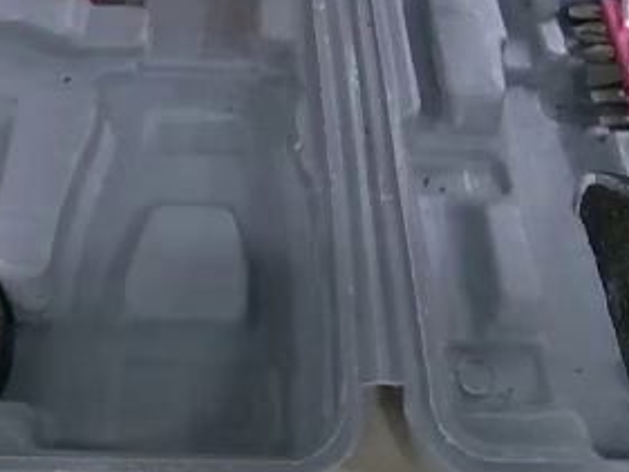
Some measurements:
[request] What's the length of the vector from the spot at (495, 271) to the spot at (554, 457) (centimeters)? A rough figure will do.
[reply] around 5 centimeters
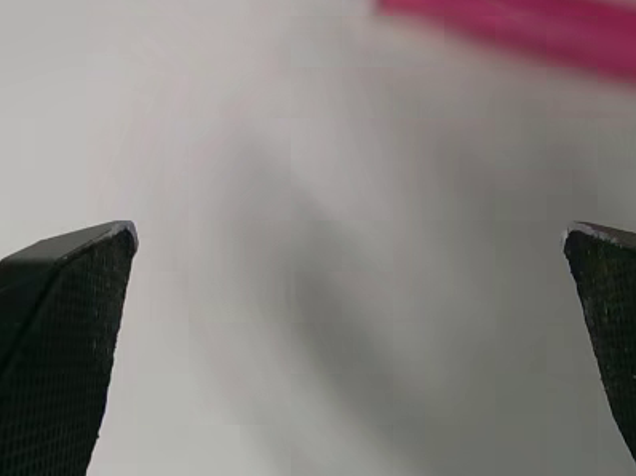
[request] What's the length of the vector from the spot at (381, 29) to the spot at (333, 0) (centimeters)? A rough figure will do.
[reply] around 2 centimeters
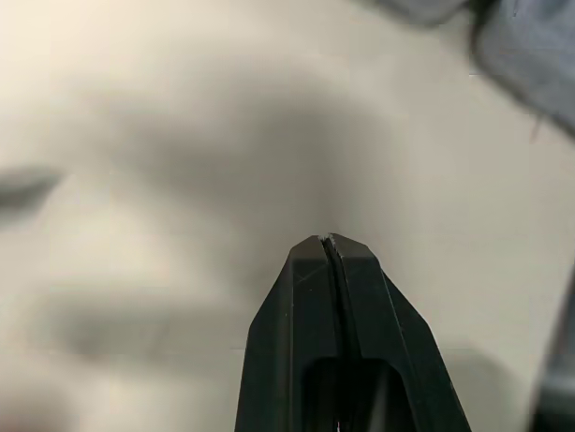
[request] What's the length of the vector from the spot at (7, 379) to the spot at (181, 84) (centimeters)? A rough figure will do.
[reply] around 9 centimeters
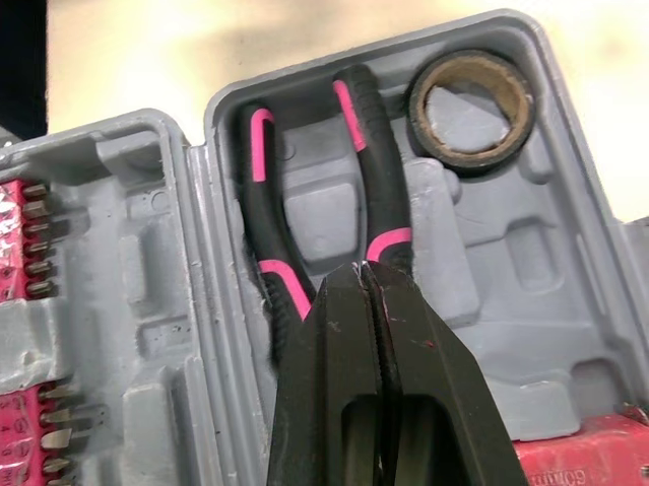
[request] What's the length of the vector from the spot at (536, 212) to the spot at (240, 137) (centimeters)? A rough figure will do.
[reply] around 11 centimeters
